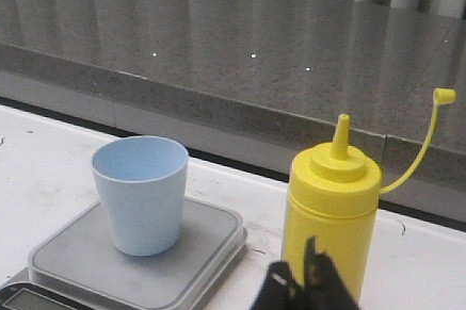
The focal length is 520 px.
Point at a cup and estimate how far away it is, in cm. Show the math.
Pixel: (140, 170)
Opposite edges: (140, 136), (140, 255)
Size in pixels = 255 - 136 = 119 px
Real size ≈ 10.0 cm
Depth = focal length · real size / size in pixels = 520 · 10.0 / 119 = 43.7 cm
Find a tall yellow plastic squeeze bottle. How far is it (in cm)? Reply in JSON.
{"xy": [334, 184], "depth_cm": 34.5}
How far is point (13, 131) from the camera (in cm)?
69.2
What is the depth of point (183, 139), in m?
0.67
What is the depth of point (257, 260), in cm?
51.1
